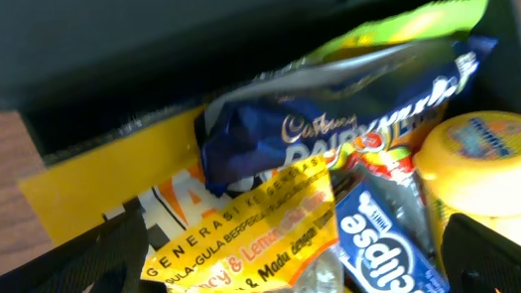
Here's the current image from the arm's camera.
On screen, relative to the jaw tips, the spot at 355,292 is lower.
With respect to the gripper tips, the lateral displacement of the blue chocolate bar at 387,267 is 48 mm to the right.
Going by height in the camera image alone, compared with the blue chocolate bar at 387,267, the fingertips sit higher.
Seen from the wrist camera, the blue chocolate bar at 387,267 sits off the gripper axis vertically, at 66 mm down.
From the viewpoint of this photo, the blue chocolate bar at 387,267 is 160 mm away.
